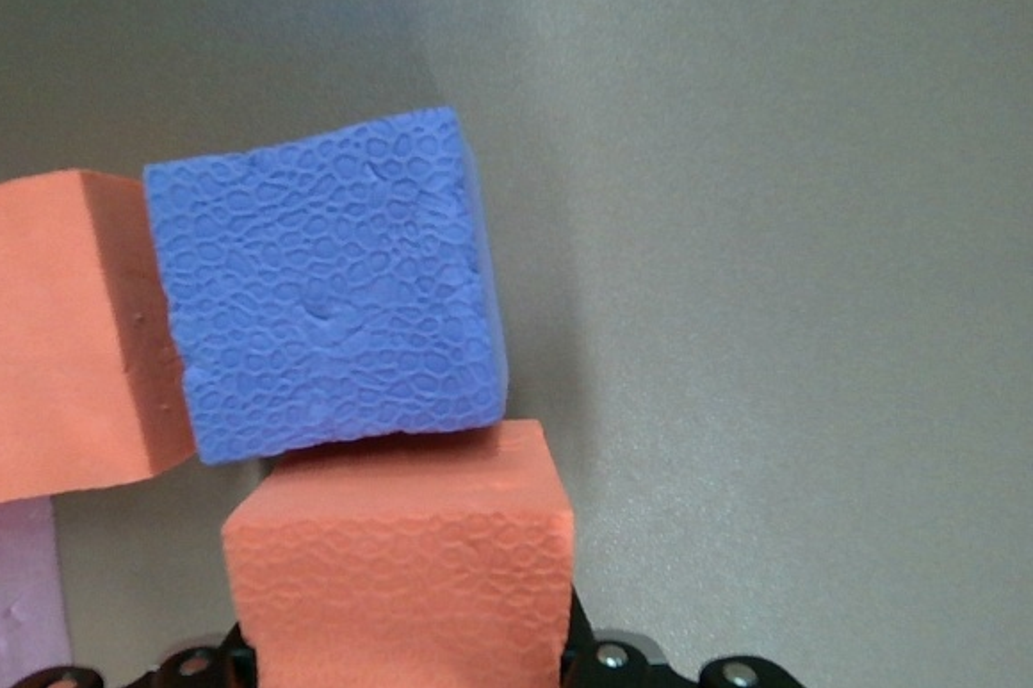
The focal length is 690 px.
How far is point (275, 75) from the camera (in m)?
0.181
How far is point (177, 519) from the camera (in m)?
0.196
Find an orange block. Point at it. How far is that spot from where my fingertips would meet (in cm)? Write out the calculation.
Where the fingertips would meet: pixel (421, 589), depth ≈ 16.4 cm
Orange block: pixel (403, 610), depth ≈ 11.6 cm
Ahead = object depth - fingertip depth = 11.6 - 16.4 = -4.8 cm
Right of the fingertips ≈ 0.0 cm
Down from the fingertips ≈ -1.4 cm
Straight-line distance = √(ahead² + right² + down²) = √((-4.8)² + 0.0² + (-1.4)²) = 5.0 cm
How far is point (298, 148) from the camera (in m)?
0.124
